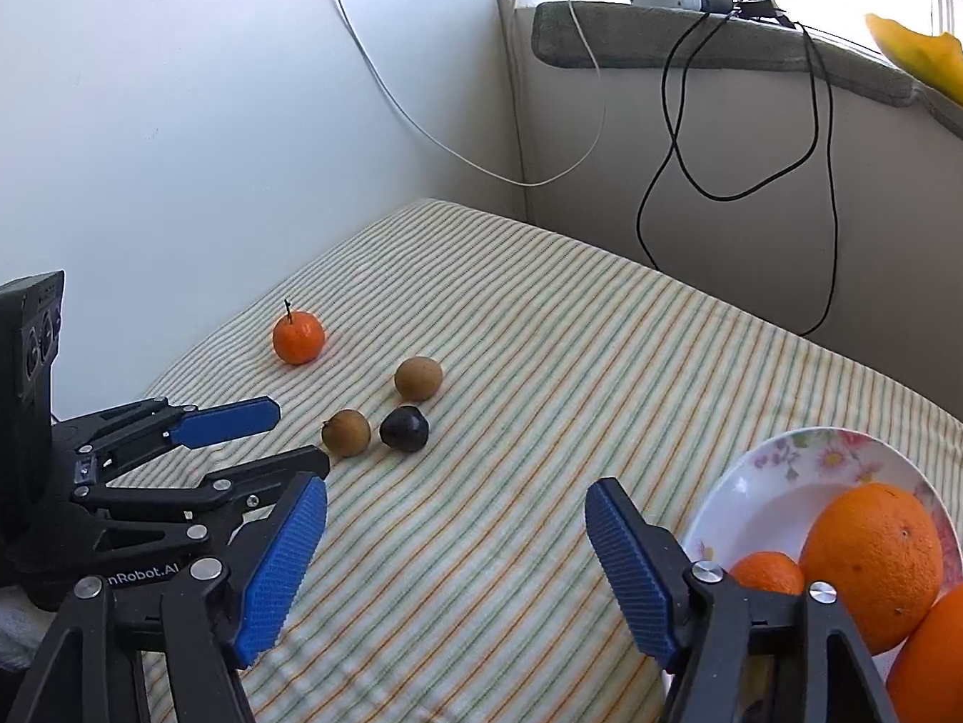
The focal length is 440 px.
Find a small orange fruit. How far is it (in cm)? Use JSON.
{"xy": [764, 569], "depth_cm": 11.6}
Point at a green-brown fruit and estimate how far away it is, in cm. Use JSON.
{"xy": [348, 430], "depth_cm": 22.8}
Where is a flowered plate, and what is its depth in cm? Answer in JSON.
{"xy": [772, 495], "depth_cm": 15.3}
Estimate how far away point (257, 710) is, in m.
0.140
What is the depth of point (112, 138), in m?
0.214
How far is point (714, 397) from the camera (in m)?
0.216
